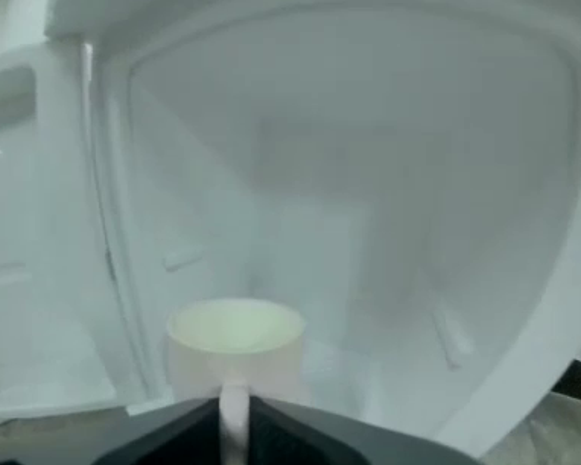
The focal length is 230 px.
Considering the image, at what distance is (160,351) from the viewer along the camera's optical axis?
7.07 inches

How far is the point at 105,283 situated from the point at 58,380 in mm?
148

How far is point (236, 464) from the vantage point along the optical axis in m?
0.071

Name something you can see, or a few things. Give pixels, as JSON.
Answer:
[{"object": "cup", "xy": [236, 332]}]

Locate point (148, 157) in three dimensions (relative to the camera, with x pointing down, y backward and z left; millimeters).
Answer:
(-59, -146, 98)

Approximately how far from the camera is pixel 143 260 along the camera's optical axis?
155 mm

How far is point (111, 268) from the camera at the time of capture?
0.466 ft

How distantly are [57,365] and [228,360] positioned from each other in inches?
8.54

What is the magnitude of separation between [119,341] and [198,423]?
0.160 m

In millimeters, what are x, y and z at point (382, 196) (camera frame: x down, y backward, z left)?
(-35, -226, -88)

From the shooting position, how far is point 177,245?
0.187 meters

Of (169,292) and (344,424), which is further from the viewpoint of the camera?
(169,292)

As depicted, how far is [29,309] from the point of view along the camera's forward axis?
11.2 cm

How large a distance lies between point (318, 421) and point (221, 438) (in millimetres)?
47

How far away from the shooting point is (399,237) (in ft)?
0.721

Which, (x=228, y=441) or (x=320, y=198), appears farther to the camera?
(x=320, y=198)

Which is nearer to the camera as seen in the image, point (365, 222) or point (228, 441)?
point (228, 441)

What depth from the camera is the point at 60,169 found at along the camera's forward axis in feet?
0.361
